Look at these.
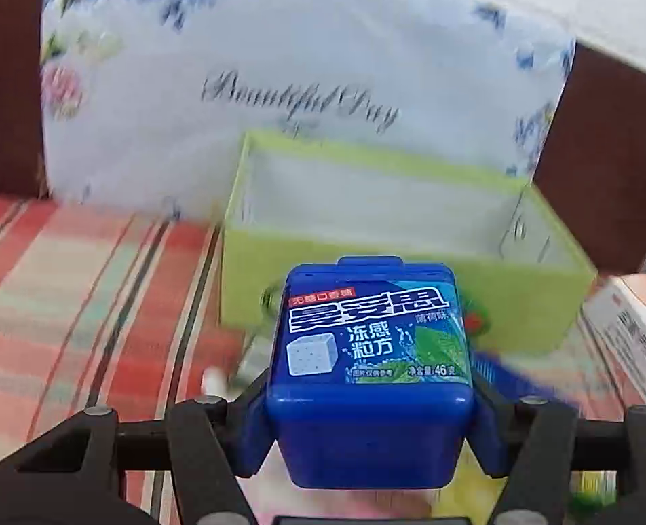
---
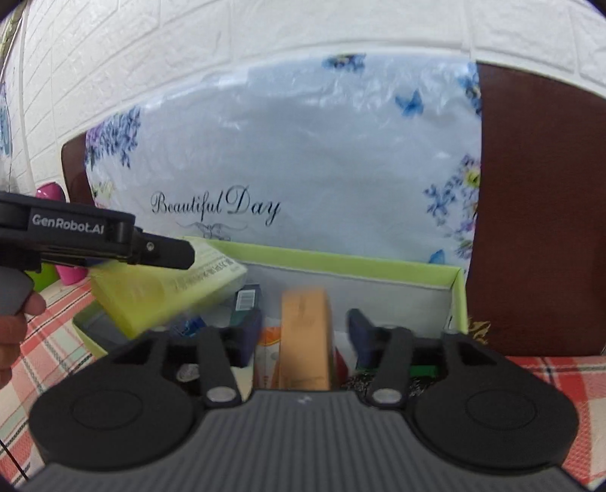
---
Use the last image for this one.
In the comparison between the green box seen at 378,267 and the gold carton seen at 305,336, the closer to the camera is the gold carton.
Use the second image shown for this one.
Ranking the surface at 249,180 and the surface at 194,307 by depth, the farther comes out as the surface at 249,180.
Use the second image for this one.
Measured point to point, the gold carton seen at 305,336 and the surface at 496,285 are 16.7cm apart.
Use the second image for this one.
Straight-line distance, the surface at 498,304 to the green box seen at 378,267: 11.3cm.
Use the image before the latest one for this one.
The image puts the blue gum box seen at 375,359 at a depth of 11.8cm.
